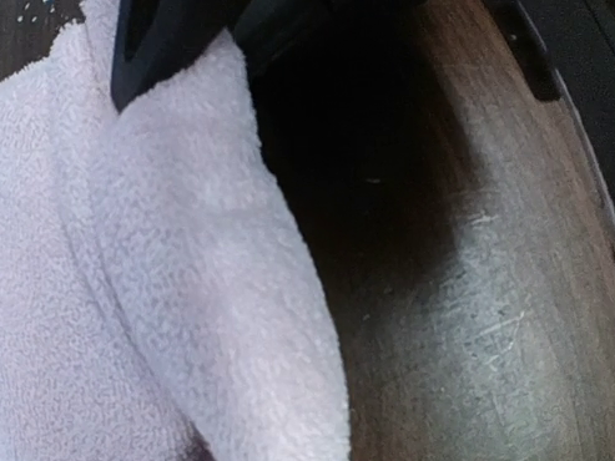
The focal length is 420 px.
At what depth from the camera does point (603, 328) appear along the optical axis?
0.106 metres

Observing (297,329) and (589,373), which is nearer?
(297,329)

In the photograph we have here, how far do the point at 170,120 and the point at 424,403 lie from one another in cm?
9.5

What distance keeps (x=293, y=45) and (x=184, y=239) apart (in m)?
0.052

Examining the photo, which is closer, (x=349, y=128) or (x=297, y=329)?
(x=297, y=329)

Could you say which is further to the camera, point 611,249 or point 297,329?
point 611,249

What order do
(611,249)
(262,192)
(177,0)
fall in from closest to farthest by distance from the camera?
1. (177,0)
2. (262,192)
3. (611,249)

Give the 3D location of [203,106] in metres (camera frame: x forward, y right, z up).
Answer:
(0.088, -0.023, 0.027)

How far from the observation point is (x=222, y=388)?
70 millimetres

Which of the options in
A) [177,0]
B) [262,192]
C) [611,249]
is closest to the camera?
[177,0]

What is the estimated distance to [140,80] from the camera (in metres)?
0.085

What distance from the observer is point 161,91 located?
8.6cm

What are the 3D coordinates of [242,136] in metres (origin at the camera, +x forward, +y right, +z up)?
(0.091, -0.014, 0.021)

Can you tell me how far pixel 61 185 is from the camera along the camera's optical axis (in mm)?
111

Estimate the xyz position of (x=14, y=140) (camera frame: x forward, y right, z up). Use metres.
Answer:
(0.118, -0.100, 0.031)

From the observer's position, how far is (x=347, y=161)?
0.119 metres

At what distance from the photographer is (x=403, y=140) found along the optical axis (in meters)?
0.120

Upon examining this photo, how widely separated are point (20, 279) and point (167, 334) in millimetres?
71

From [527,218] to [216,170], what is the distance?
3.52 inches

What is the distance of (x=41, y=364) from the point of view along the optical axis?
104mm

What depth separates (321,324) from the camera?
8.0 centimetres

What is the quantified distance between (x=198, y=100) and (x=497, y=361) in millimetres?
103

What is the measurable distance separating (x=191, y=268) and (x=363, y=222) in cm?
5.4
